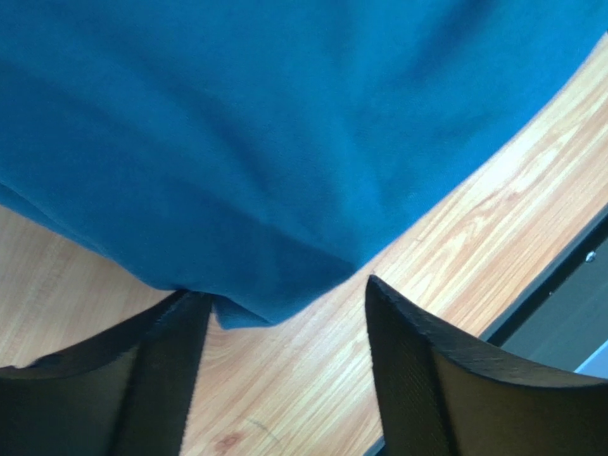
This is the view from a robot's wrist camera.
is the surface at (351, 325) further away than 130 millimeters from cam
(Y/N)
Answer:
Y
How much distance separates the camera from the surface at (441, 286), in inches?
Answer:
8.4 inches, roughly.
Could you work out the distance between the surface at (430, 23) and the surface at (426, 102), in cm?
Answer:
2.3 centimeters or so.
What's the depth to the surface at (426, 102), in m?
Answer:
Looks like 0.136 meters.
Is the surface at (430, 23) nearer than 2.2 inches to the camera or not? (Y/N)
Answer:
N
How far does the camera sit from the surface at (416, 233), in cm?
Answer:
18.4 centimeters, roughly.
